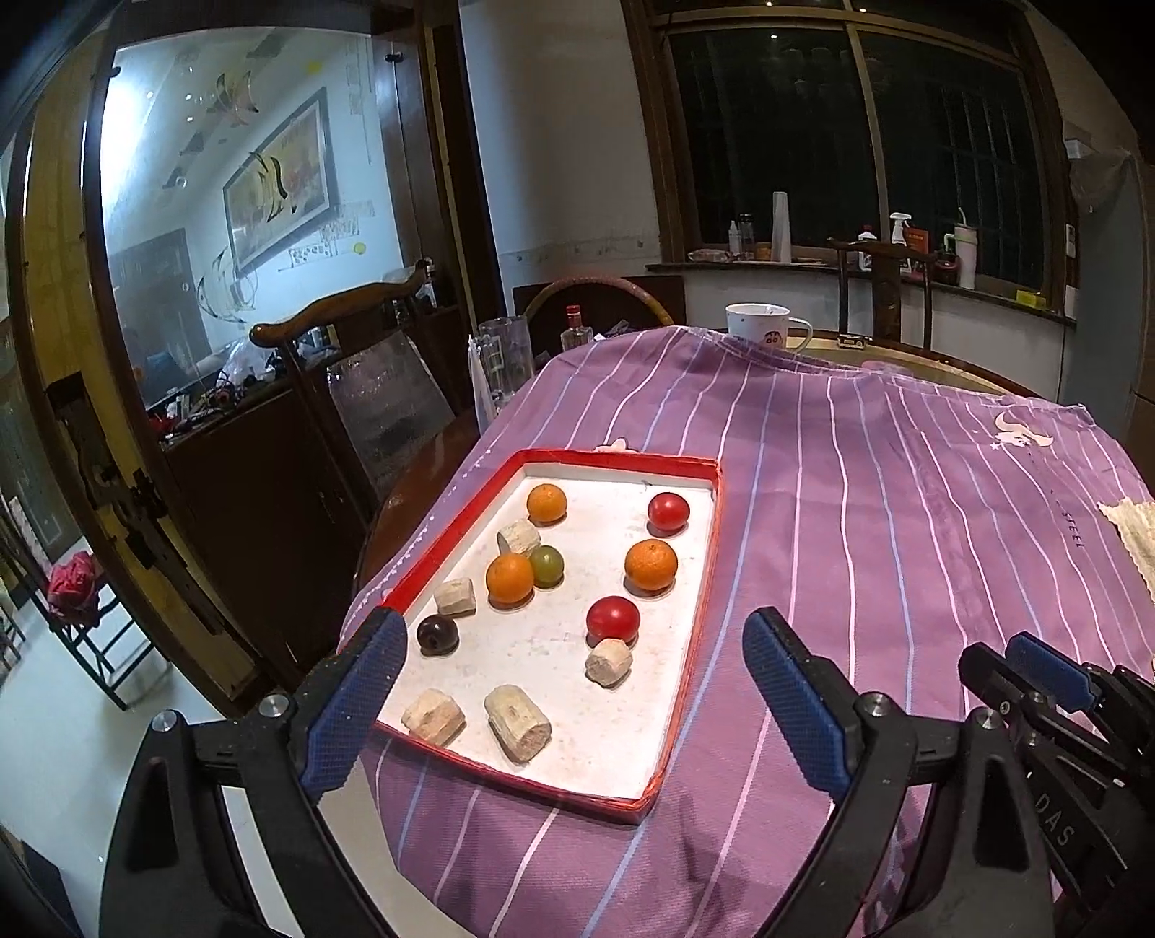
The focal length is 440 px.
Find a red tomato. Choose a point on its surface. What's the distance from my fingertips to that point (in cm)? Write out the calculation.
Where the fingertips would meet: pixel (574, 601), depth ≈ 13.1 cm
Red tomato: pixel (611, 617), depth ≈ 25.4 cm
Ahead = object depth - fingertip depth = 25.4 - 13.1 = 12.3 cm
Right of the fingertips ≈ 2.2 cm
Down from the fingertips ≈ 4.3 cm
Straight-line distance = sqrt(ahead^2 + right^2 + down^2) = sqrt(12.3^2 + 2.2^2 + 4.3^2) = 13.2 cm
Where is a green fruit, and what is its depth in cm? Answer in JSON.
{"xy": [547, 561], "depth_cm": 31.4}
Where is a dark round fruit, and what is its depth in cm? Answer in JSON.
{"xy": [439, 636], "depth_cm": 26.9}
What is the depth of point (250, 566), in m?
0.952
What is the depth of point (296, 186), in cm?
97.3
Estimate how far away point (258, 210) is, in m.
0.891
